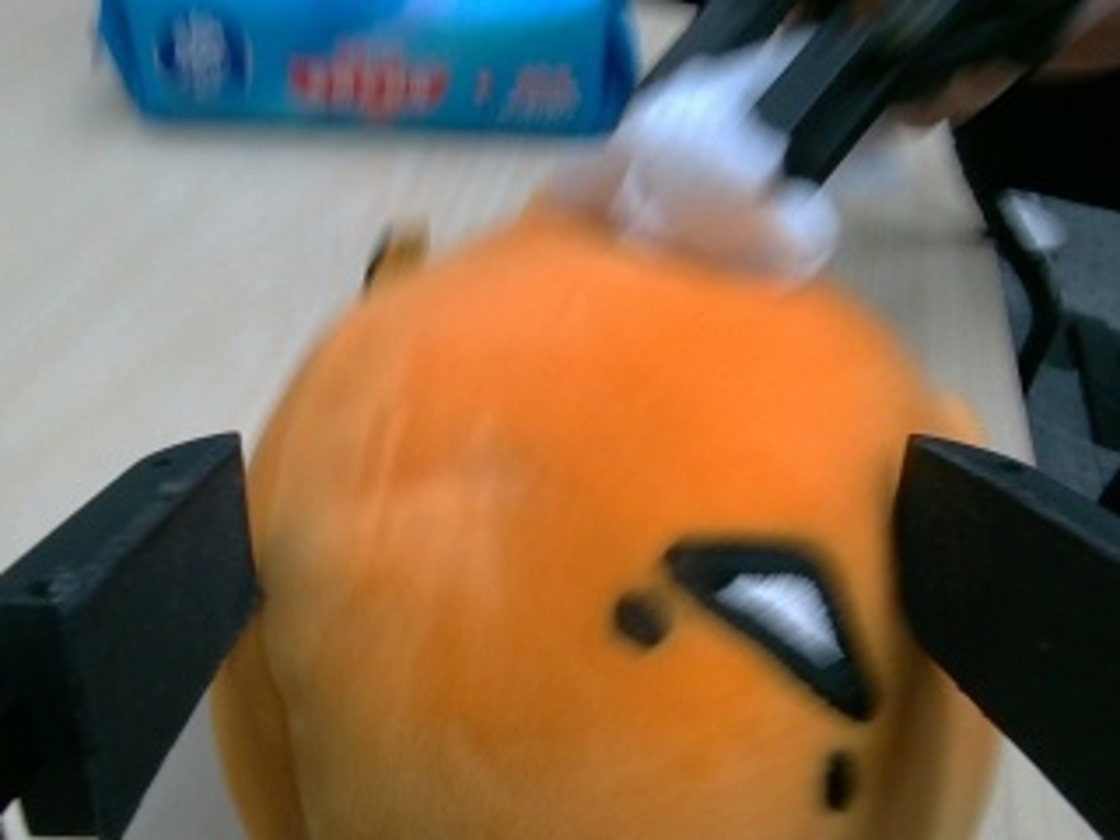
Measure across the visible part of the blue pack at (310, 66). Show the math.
Real size ~ 20.2 cm
Edge pixels: (117, 66), (635, 66)
Apparent size = 635 - 117 = 518 px
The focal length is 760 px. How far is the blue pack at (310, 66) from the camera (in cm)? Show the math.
Depth = focal length * real size / apparent size = 760 * 20.2 / 518 = 29.6 cm
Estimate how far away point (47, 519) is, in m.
0.187
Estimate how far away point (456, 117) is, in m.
0.305
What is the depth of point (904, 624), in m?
0.089
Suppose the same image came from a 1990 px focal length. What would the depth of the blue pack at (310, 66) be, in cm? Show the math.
Depth = focal length * real size / apparent size = 1990 * 20.2 / 518 = 77.6 cm
